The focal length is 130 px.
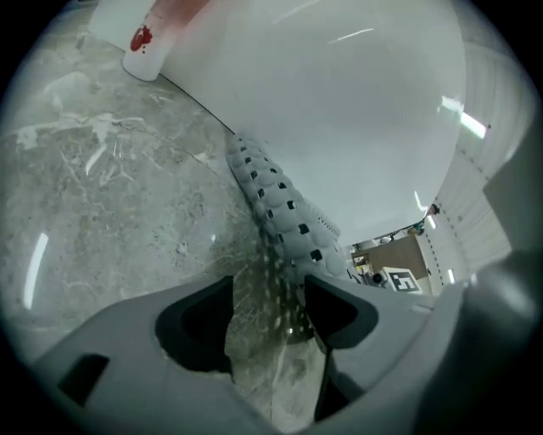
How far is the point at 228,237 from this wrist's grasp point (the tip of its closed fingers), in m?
0.071

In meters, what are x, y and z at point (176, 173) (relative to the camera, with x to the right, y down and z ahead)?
(-0.099, -0.043, 0.113)

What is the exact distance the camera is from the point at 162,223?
0.090m

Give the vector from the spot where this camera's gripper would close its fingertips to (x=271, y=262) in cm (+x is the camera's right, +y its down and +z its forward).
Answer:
(-0.7, 1.8, 7.7)

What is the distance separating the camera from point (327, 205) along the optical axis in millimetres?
414

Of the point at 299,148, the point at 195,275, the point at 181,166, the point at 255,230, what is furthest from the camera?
the point at 299,148

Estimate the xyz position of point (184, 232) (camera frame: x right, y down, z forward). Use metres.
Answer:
(-0.080, 0.016, 0.105)

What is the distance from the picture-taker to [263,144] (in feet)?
0.802

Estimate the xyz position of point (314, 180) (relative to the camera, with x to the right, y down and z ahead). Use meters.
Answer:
(0.115, -0.091, 0.324)

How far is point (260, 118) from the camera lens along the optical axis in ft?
0.652

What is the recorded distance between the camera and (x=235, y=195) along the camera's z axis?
17.4 centimetres

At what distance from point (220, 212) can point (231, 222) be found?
18 millimetres

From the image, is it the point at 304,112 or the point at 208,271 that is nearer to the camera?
the point at 208,271

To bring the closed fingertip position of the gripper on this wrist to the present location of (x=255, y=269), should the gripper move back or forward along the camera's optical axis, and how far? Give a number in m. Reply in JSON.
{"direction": "forward", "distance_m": 0.047}

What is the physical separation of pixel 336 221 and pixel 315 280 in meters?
0.494

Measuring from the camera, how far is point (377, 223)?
0.534 metres

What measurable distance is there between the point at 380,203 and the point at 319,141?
0.368 meters

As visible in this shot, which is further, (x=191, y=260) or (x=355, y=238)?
(x=355, y=238)

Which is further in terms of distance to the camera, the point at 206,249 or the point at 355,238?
the point at 355,238

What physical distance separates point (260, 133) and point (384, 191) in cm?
42.2

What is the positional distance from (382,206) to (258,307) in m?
0.551

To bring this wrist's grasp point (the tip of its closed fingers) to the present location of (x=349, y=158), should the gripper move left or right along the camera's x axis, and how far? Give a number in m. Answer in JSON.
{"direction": "right", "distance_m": 0.177}

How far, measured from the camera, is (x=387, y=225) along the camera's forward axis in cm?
54.9

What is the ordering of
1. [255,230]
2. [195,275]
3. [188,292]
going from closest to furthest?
1. [188,292]
2. [195,275]
3. [255,230]

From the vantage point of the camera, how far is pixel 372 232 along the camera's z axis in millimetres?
619

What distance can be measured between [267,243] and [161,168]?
0.547 ft

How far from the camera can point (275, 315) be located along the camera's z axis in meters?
0.151
